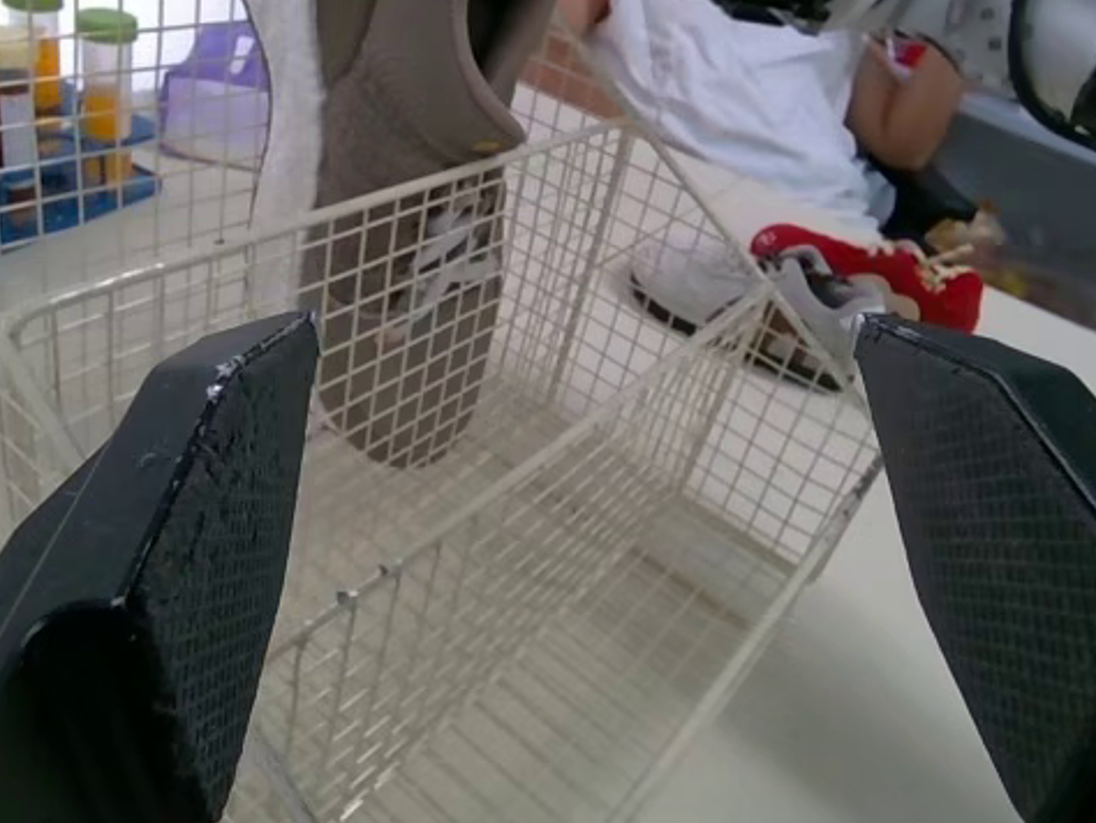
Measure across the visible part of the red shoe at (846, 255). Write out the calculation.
Real size ~ 14.7 cm
Edges: (773, 227), (978, 306)
Size in the image = sqrt((978 - 773)**2 + (306 - 227)**2) = 220 px
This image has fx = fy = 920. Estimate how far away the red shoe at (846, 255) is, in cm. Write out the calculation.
Distance from the camera = focal length * real size / size in the image = 920 * 14.7 / 220 = 61.5 cm
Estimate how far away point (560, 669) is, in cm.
34.6
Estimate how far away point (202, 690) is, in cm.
6.6
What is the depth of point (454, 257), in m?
0.32
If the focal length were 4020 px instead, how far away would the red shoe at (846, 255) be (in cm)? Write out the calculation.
Distance from the camera = focal length * real size / size in the image = 4020 * 14.7 / 220 = 268.6 cm
